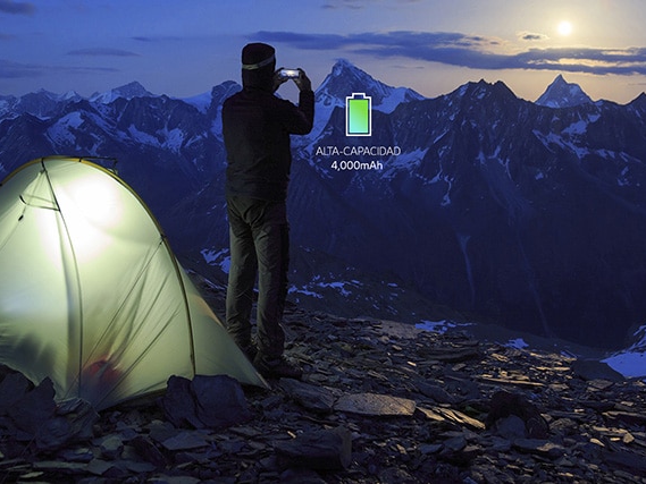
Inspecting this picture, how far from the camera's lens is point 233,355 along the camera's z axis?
8564 millimetres

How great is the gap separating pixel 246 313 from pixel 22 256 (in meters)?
3.07

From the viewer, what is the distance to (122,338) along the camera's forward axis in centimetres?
829

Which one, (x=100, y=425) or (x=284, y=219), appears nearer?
(x=100, y=425)

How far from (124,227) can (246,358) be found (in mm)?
2396

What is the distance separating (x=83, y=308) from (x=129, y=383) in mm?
1227

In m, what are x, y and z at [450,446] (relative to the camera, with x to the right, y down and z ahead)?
(1.41, 2.27, 7.75)

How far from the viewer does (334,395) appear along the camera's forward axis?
9136 mm

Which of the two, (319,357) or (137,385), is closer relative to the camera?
(137,385)

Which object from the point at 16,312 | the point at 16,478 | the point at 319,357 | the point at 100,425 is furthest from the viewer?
the point at 319,357

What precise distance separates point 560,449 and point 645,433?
2356 mm

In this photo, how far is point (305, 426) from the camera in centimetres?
784

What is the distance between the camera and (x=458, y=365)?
13595 millimetres

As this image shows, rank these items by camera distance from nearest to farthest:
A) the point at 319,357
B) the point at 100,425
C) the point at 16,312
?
the point at 100,425
the point at 16,312
the point at 319,357

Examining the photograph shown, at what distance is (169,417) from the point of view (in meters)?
7.43

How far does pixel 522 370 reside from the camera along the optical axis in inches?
539

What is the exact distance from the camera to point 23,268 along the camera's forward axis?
29.1 ft

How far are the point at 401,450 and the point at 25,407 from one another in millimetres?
3998

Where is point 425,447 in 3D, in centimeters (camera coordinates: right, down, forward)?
(114, 229, 775)

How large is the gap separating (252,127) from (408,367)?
19.7 ft

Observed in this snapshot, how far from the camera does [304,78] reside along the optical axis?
8.65 meters

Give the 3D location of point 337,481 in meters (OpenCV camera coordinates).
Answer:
(0.14, 2.28, 6.57)

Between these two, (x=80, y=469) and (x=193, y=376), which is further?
(x=193, y=376)
